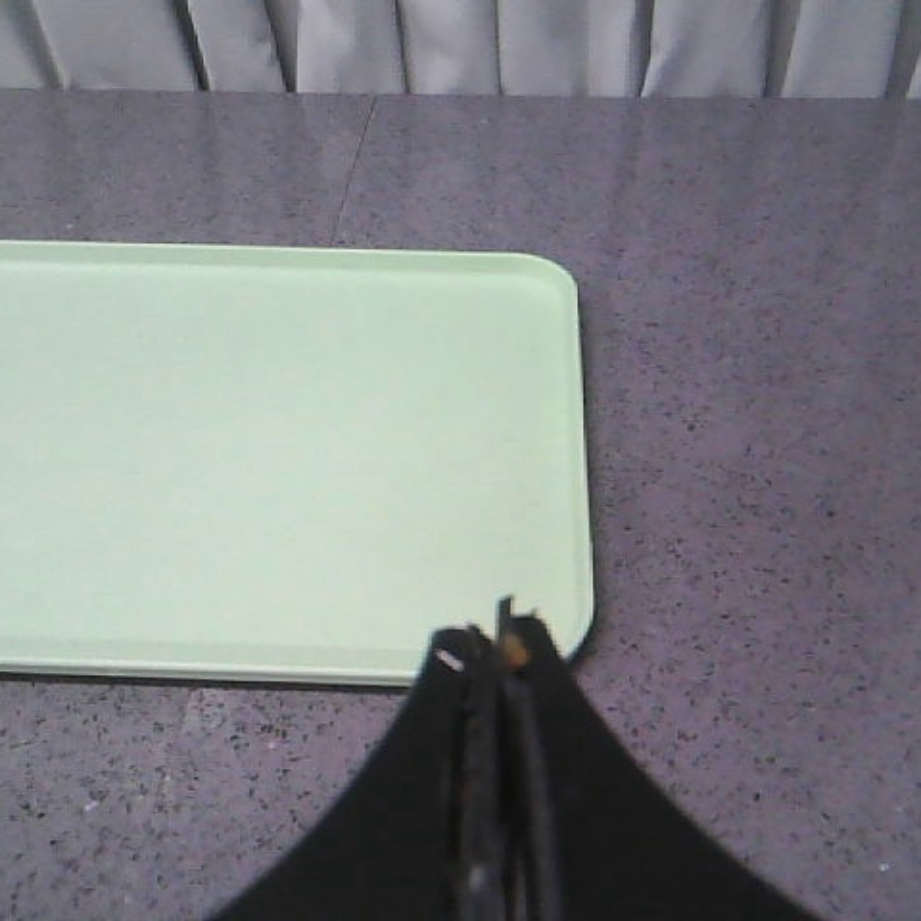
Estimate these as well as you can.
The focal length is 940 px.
I want to know the distance between the gripper fingertips and the light-green rectangular plastic tray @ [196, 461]. (Unit: meters) Tell me briefly. About 0.307 m.
